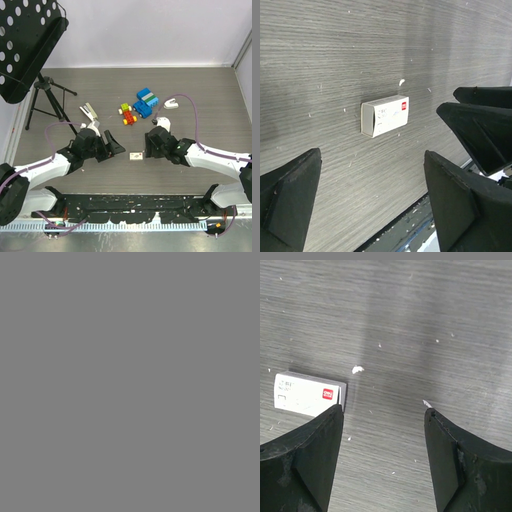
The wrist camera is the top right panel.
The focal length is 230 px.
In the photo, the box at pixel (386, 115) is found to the right of the gripper.
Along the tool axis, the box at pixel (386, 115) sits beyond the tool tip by 6.6 centimeters.
